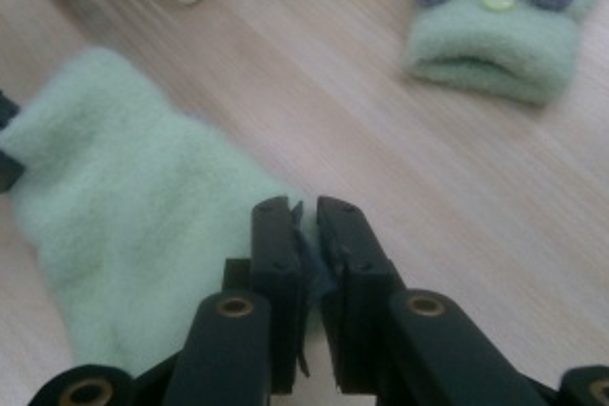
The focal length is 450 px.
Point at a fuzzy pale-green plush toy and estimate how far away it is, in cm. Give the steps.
Pixel: (504, 3)
Endpoints: (411, 29), (578, 29)
Size in pixels = 578 − 411 = 167 px
Physical size ≈ 5.9 cm
Distance from the camera = focal length × physical size / size in pixels = 450 × 5.9 / 167 = 15.9 cm
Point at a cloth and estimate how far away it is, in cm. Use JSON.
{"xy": [137, 191], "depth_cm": 10.8}
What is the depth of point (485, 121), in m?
0.163
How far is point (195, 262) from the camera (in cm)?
10.0
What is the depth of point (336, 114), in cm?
17.1
